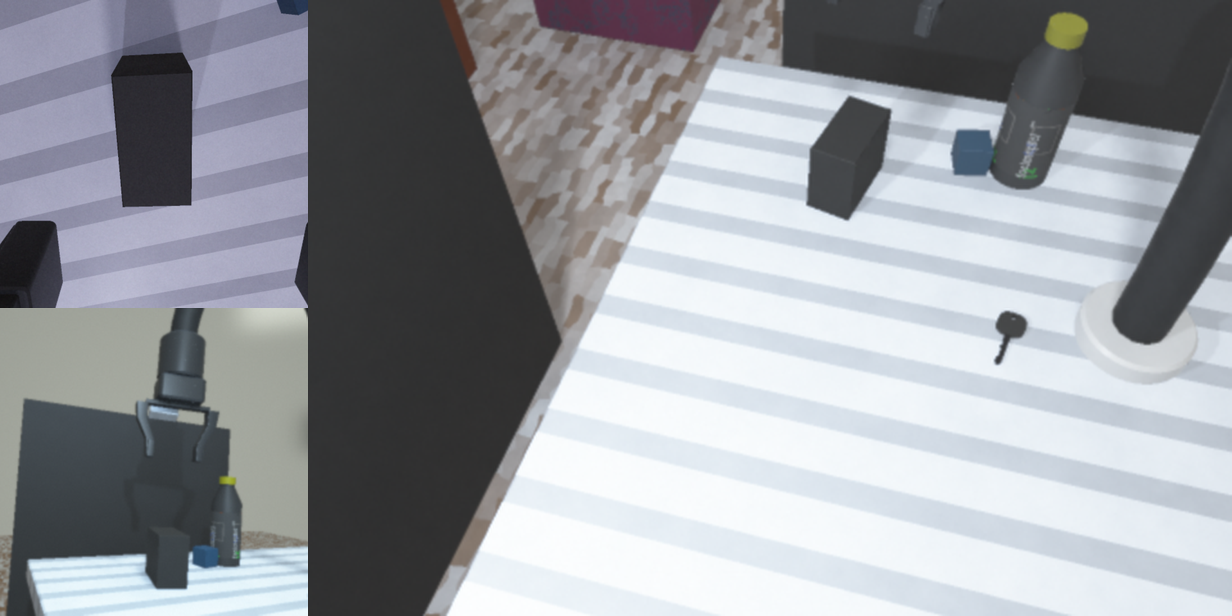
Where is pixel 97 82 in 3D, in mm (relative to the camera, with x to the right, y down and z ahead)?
(-41, -52, 250)

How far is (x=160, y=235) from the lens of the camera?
0.30 meters

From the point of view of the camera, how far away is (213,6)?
0.23 meters

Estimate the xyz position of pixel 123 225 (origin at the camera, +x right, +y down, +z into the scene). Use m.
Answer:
(-0.027, 0.062, 0.301)

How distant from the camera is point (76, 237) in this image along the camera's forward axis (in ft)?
1.00

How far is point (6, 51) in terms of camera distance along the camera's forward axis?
0.24m

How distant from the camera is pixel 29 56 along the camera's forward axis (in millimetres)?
242

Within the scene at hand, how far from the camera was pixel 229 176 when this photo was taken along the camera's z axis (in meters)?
0.28

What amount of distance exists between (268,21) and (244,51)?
0.02 metres

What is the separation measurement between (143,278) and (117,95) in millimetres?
205

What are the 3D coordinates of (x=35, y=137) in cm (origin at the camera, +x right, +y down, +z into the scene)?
(-9.3, -1.3, 26.7)

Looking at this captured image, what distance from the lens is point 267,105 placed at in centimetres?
25.7

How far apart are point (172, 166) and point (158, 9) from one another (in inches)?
4.23

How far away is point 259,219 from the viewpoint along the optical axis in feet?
0.98

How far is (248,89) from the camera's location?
25.2 centimetres
